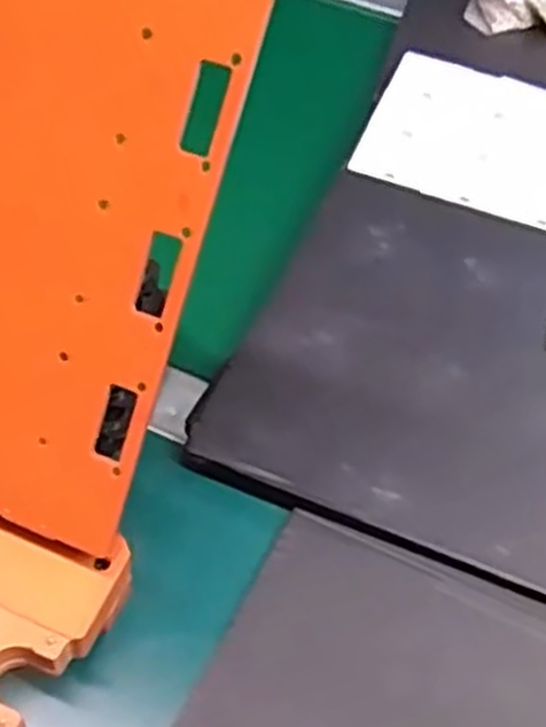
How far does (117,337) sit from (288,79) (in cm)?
47.3

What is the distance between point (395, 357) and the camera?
483 millimetres

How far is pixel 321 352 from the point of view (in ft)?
1.57

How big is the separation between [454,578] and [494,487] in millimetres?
54

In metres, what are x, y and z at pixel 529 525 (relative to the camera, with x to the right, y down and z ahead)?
(0.119, 0.077, 0.429)

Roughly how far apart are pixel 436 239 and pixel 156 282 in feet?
0.83

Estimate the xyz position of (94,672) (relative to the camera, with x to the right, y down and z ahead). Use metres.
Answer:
(-0.077, 0.134, 0.371)

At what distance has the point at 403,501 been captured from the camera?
16.91 inches

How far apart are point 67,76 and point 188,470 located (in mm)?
193

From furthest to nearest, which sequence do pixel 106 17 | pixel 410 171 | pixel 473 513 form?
1. pixel 410 171
2. pixel 473 513
3. pixel 106 17

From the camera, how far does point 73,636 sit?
1.135 feet

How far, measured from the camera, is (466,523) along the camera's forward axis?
0.43 metres

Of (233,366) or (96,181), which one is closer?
(96,181)

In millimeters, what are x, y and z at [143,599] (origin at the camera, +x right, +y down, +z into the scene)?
(-58, 107, 394)

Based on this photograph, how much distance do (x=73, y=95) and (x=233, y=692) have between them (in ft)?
0.81

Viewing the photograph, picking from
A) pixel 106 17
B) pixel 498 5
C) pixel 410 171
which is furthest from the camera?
pixel 498 5

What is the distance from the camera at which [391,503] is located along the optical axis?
0.43 metres

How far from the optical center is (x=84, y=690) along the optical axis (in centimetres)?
36.5

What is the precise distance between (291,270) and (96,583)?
230mm

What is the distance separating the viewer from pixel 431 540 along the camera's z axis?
42.0 cm

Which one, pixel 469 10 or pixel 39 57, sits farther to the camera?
pixel 469 10

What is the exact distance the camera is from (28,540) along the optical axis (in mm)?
364
